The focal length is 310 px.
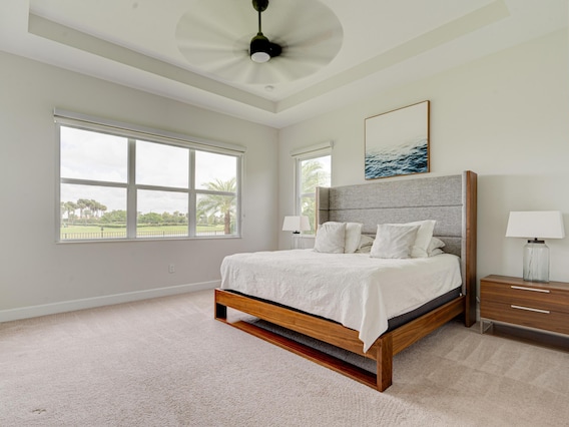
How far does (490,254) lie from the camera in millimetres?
3321

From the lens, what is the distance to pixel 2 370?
2.12 m

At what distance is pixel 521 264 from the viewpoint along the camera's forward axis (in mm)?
3118

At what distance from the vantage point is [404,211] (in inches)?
150

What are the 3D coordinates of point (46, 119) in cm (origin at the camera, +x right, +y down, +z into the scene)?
(-262, -103, 334)

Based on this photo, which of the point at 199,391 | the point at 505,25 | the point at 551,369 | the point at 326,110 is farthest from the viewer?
the point at 326,110

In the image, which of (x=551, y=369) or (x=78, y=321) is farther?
(x=78, y=321)

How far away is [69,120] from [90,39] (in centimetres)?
92

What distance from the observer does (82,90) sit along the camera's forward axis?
11.7 feet

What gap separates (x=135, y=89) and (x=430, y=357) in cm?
437

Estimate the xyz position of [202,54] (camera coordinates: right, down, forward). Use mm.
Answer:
(-598, -1158, 2265)

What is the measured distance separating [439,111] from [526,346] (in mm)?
2511

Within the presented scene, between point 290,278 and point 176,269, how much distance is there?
7.88 ft

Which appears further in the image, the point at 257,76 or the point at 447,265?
the point at 447,265

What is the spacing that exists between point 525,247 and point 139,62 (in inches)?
172

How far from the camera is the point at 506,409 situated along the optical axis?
1808 millimetres

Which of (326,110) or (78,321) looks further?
(326,110)

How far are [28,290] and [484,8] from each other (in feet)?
17.1

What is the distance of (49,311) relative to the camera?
3.33 meters

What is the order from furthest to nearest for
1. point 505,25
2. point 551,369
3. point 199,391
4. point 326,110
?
point 326,110 > point 505,25 > point 551,369 > point 199,391

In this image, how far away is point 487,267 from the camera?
334 centimetres

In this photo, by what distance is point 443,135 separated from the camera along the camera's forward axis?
3.69m

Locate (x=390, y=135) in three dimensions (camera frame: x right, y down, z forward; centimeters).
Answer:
(136, -100, 410)
